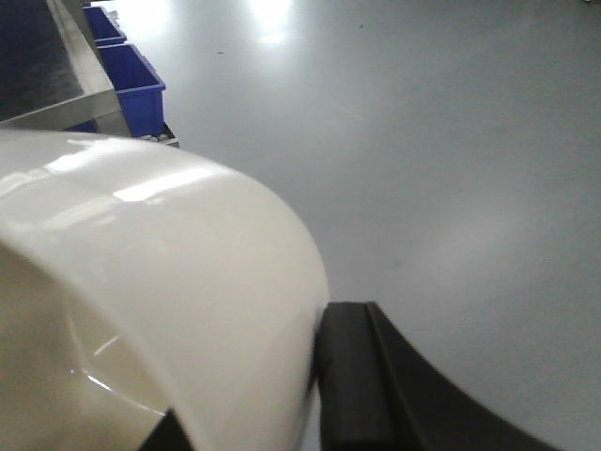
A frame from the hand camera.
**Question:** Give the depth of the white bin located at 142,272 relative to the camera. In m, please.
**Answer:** 0.08

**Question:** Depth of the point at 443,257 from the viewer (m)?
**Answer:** 1.40

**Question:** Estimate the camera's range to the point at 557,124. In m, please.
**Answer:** 1.81

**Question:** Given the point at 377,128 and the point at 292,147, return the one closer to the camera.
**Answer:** point at 377,128

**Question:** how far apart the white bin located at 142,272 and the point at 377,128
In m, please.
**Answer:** 1.37

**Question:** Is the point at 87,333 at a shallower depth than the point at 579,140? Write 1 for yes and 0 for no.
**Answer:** 1

